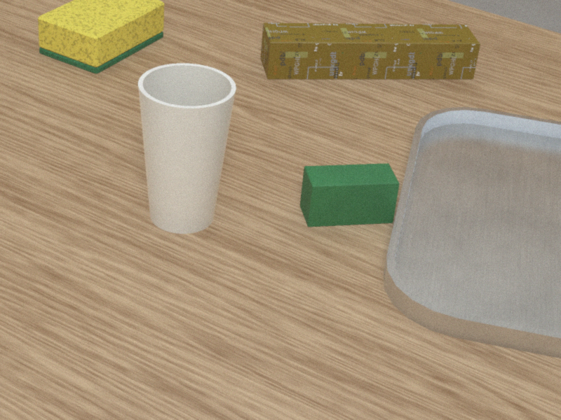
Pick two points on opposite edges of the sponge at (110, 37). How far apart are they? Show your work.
True size ≈ 12.0 cm
Edges: (38, 37), (163, 37)
Size in the image = 163 - 38 = 125 px
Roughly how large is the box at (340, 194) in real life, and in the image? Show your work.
True size ≈ 7.1 cm
Edges: (301, 196), (398, 192)
Size in the image = sqrt((398 - 301)^2 + (196 - 192)^2) = 97 px
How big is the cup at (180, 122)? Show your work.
True size ≈ 12.0 cm
Edges: (163, 229), (190, 63)
Size in the image = sqrt((190 - 163)^2 + (229 - 63)^2) = 168 px
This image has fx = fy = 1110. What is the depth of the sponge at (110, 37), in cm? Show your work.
Distance = focal length * true size / size in the image = 1110 * 12.0 / 125 = 106.6 cm
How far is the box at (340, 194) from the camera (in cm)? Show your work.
Distance = focal length * true size / size in the image = 1110 * 7.1 / 97 = 81.2 cm
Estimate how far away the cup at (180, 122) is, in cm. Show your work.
Distance = focal length * true size / size in the image = 1110 * 12.0 / 168 = 79.3 cm
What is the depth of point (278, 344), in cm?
70.0
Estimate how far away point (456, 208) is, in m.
0.85
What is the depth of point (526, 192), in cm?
87.5
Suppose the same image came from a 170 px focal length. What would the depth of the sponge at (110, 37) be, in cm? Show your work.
Distance = focal length * true size / size in the image = 170 * 12.0 / 125 = 16.3 cm
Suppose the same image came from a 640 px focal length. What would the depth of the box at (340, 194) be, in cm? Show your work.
Distance = focal length * true size / size in the image = 640 * 7.1 / 97 = 46.8 cm
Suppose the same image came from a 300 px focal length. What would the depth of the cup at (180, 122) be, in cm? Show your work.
Distance = focal length * true size / size in the image = 300 * 12.0 / 168 = 21.4 cm
